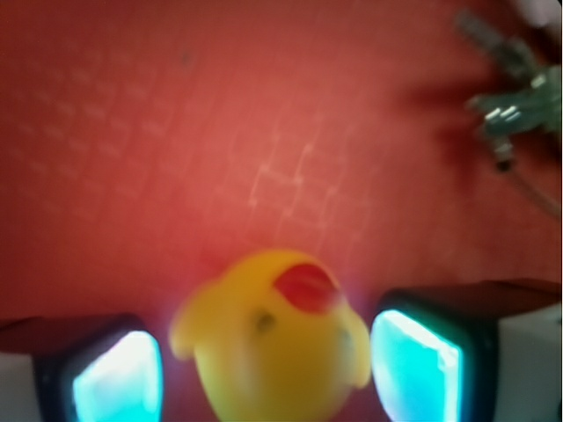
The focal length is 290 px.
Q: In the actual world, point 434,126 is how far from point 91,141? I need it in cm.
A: 9.5 centimeters.
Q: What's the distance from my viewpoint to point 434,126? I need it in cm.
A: 8.1 centimeters.
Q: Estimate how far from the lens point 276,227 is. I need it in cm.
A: 7.7 centimeters.
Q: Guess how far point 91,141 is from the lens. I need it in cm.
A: 7.5 centimeters.
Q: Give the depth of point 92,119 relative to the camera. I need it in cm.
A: 7.5 centimeters.
